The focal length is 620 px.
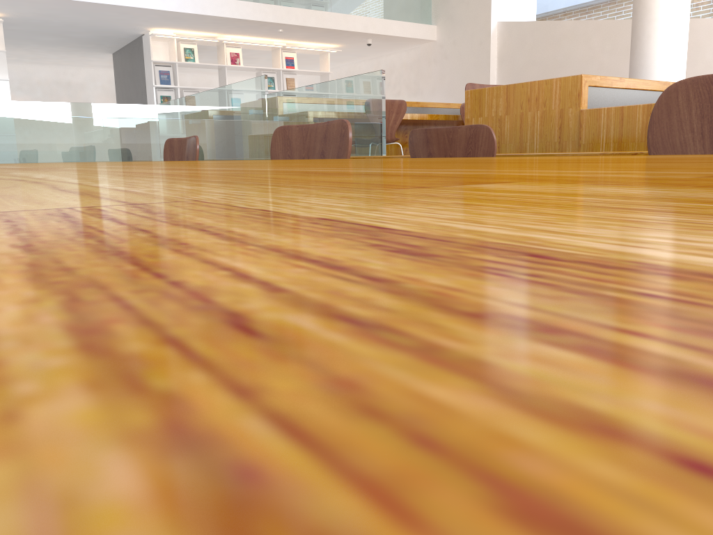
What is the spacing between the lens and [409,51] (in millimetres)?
10301

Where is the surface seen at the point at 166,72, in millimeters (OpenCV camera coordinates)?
(-2642, -2720, 8599)

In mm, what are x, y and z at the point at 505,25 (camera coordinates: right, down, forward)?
(2057, -3349, 8546)

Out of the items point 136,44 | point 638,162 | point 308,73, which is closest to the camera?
point 638,162

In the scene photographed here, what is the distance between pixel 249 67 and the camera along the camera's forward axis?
30.1 feet

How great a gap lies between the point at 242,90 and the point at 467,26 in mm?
4864

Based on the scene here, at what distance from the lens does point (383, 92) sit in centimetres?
375

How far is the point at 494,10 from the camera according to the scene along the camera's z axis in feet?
28.2

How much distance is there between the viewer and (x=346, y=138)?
53.4 inches

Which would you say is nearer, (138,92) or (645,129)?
(645,129)

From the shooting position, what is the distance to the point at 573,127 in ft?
9.38

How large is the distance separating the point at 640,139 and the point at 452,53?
723 cm

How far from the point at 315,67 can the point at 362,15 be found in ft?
11.2

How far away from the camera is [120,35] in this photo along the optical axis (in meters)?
8.66

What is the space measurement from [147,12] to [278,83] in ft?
8.59

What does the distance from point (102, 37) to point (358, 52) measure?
159 inches

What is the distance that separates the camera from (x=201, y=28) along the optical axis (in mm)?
8300

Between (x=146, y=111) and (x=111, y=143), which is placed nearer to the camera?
(x=111, y=143)

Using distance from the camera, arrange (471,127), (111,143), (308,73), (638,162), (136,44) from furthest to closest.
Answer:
(308,73) > (136,44) > (111,143) > (471,127) > (638,162)

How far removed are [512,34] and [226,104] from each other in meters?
4.65

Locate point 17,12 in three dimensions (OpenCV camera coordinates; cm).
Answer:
(-396, -298, 721)

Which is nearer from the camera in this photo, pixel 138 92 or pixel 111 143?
pixel 111 143

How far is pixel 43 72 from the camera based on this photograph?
11.3m
